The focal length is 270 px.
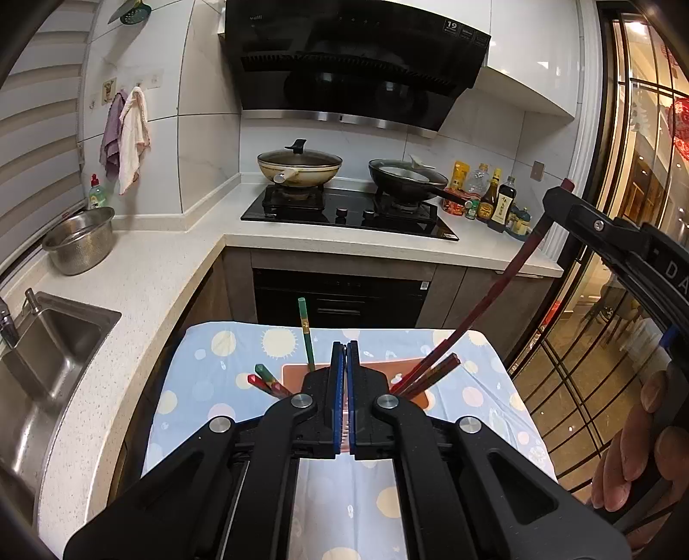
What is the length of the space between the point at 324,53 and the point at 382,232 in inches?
26.01

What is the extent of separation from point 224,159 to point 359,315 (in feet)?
2.691

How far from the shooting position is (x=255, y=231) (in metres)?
0.739

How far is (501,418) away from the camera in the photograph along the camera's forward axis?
38.4 cm

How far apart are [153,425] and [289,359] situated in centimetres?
27.3

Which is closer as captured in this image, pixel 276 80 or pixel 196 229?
pixel 196 229

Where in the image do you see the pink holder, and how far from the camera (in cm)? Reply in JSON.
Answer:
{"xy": [293, 374], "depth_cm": 27.6}

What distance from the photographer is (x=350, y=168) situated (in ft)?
3.858

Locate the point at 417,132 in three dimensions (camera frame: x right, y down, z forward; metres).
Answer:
(0.328, -0.666, 1.034)

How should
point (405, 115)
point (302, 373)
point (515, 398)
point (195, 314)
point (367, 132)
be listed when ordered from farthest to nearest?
point (367, 132), point (405, 115), point (195, 314), point (515, 398), point (302, 373)

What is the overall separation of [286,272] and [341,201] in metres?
0.402

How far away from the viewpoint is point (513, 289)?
0.903 m

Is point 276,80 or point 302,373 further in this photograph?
point 276,80

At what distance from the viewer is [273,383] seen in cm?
18.6

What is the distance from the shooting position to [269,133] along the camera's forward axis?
41.59 inches

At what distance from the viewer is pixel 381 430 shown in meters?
0.069

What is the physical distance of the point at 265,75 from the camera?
2.513ft

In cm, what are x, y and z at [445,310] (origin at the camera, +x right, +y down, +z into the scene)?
(37.3, 11.7, 94.1)
